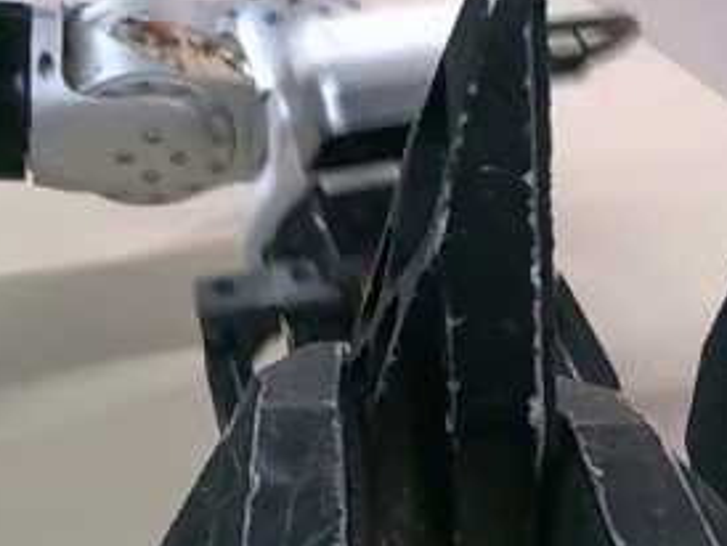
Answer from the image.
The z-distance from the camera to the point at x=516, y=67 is 7.7 centimetres.
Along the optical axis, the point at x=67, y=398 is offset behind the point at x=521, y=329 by 26.2 centimetres.
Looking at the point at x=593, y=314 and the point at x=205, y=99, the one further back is the point at x=593, y=314.
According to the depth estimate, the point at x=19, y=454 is 31.6 centimetres from the camera.
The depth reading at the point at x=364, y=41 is 28.8 centimetres.
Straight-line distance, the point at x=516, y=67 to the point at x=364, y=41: 21.6 centimetres.
